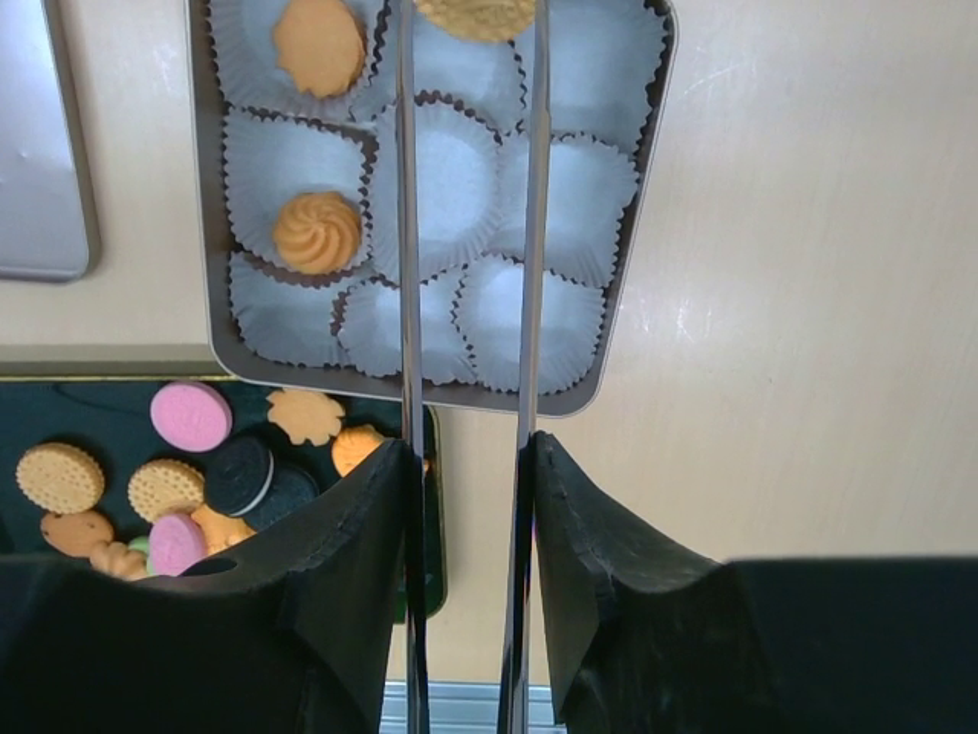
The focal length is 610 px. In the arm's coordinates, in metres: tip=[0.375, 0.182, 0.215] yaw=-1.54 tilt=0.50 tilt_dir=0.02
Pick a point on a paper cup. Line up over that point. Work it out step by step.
Paper cup: pixel (592, 190)
Going straight down, the gripper lands at: (480, 294)
Gap right in the image ≈ 0.052 m
Gap up in the image ≈ 0.049 m
Image right, in the arm's axes = (cos(yaw), sin(yaw)) = (cos(-1.54), sin(-1.54)) = (0.031, -1.000)
Image up, in the arm's axes = (-sin(yaw), cos(yaw)) = (1.000, 0.031)
Move = gap right × image right + gap up × image up = 0.052 × (0.031, -1.000) + 0.049 × (1.000, 0.031) = (0.051, -0.050) m
New position = tip + move = (0.375, 0.182) + (0.051, -0.050) = (0.426, 0.132) m
Distance to move = √(0.051² + (-0.050)²) = 0.071 m
Already lined up (within 0.02 m)? 0.071 ≥ 0.02, so no
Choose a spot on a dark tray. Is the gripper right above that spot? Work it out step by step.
Dark tray: pixel (100, 416)
Going straight down, the gripper lands at: (480, 294)
Gap right in the image ≈ -0.225 m
Gap up in the image ≈ -0.077 m
Image right, in the arm's axes = (cos(yaw), sin(yaw)) = (cos(-1.54), sin(-1.54)) = (0.031, -1.000)
Image up, in the arm's axes = (-sin(yaw), cos(yaw)) = (1.000, 0.031)
Move = gap right × image right + gap up × image up = -0.225 × (0.031, -1.000) + (-0.077) × (1.000, 0.031) = (-0.084, 0.223) m
New position = tip + move = (0.375, 0.182) + (-0.084, 0.223) = (0.291, 0.405) m
Distance to move = √((-0.084)² + 0.223²) = 0.238 m
Lined up (within 0.02 m)? 0.238 ≥ 0.02, so no
